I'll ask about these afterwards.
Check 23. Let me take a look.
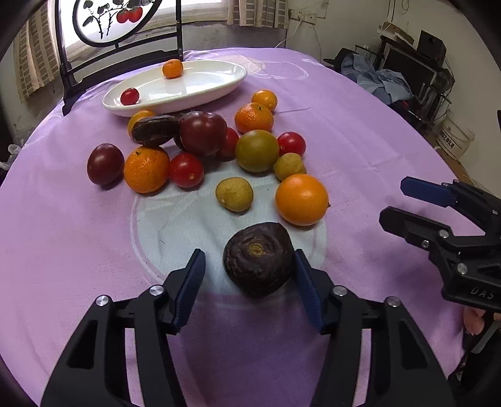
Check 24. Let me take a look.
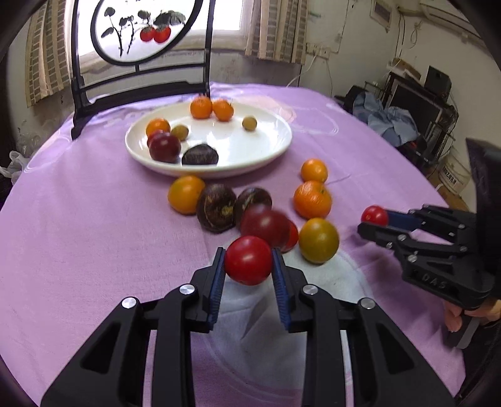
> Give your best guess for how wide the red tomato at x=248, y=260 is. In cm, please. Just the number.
2.7
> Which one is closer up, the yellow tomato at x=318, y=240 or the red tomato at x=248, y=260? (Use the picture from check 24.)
red tomato
